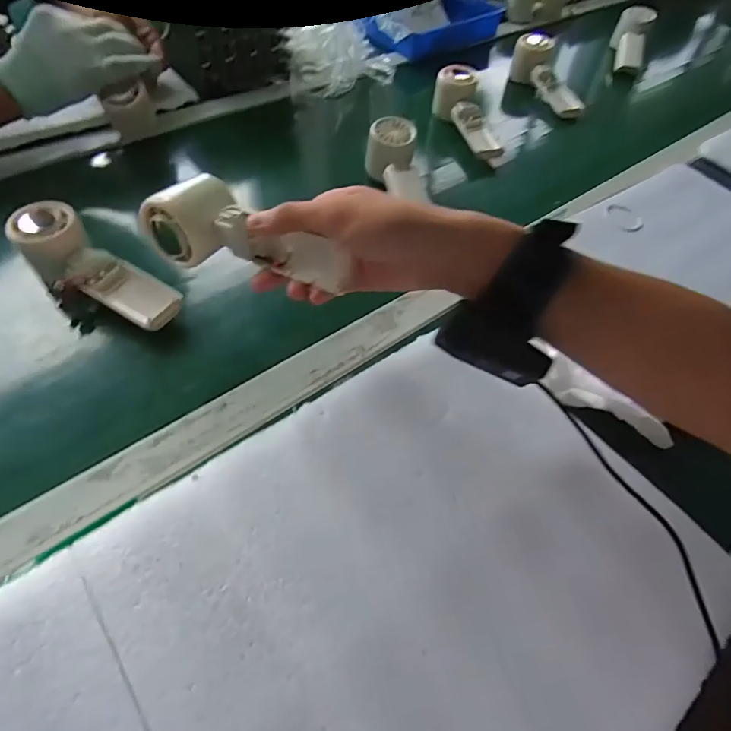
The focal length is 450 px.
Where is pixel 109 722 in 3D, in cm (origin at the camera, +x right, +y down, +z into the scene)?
(-12.6, 17.6, 22.4)

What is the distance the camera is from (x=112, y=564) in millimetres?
261

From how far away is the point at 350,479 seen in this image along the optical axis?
307 millimetres

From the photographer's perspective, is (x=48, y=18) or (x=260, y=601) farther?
(x=48, y=18)

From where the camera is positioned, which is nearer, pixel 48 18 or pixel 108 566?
pixel 108 566

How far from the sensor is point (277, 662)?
244mm

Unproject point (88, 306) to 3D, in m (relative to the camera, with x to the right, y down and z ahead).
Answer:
(-0.249, -0.053, 0.409)

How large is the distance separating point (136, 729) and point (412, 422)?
23.2cm

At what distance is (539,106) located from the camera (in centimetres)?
76.0

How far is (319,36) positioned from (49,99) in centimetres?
40.8

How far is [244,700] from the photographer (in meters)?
0.232

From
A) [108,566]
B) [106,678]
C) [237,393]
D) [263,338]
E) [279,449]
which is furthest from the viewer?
[263,338]

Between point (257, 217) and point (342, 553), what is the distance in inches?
8.70

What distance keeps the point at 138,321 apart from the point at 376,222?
236mm

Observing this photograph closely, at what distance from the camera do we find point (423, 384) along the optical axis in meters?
0.358

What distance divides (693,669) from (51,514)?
408 millimetres

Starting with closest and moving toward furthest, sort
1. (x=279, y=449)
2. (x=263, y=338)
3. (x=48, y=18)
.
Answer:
(x=279, y=449) → (x=263, y=338) → (x=48, y=18)

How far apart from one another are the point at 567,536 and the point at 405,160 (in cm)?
42.6

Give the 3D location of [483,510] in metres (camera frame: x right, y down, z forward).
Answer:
(0.077, 0.095, 0.298)

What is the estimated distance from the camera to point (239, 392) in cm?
37.8

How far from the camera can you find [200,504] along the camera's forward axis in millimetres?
288

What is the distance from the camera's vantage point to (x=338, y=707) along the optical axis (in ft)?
0.773
